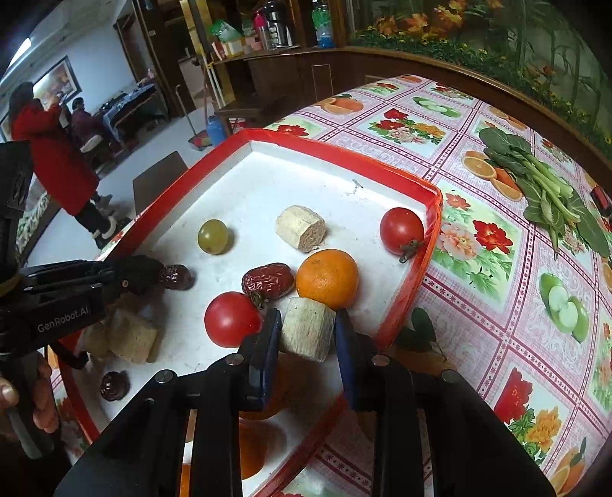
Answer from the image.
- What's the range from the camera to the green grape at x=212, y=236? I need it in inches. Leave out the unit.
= 6.1
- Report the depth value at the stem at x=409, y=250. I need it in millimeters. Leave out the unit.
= 132
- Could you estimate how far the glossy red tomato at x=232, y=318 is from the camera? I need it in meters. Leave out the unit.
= 0.113
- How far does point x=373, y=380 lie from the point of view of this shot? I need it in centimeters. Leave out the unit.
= 7.2
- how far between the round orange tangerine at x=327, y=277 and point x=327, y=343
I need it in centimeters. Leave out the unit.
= 3.3
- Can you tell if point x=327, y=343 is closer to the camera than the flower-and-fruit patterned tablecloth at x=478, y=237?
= yes
